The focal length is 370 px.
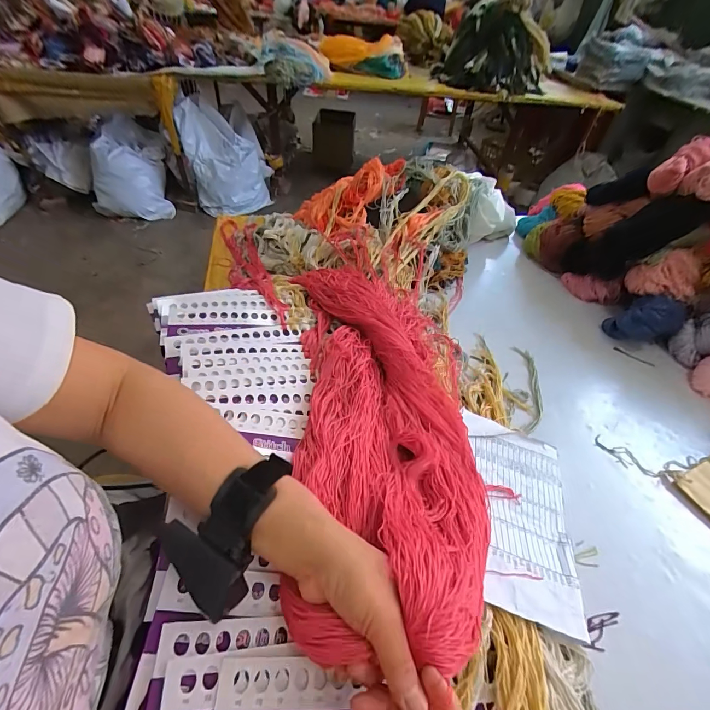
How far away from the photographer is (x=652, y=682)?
33.0 cm

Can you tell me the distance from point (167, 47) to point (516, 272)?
2083 mm

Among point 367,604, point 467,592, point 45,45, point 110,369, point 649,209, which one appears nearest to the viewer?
point 367,604

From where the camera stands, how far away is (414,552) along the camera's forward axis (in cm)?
25.4

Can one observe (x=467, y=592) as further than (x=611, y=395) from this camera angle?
No

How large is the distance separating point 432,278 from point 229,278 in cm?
38.4

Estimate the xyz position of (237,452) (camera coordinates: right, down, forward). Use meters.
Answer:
(-0.088, 0.073, 0.275)

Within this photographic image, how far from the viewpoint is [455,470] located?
361 millimetres

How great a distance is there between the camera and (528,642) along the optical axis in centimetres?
30.1

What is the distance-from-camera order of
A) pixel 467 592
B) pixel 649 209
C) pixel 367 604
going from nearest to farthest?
pixel 367 604, pixel 467 592, pixel 649 209

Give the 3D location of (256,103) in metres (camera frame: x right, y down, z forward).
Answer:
(-0.595, -1.524, 2.220)

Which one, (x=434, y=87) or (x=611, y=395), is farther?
(x=434, y=87)

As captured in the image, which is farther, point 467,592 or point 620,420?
point 620,420

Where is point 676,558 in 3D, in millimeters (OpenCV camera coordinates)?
(353, 223, 401)

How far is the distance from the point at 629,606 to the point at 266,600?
36.0 centimetres

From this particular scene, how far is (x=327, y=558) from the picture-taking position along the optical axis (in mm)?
233

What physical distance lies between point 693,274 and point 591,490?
451 mm

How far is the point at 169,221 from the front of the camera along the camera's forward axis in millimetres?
2225

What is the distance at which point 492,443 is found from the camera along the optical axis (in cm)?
44.3

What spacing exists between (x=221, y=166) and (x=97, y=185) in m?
0.695

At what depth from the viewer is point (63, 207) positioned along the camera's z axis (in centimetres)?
222.1

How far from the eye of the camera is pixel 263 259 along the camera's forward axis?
0.722 meters

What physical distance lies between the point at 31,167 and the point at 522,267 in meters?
2.639
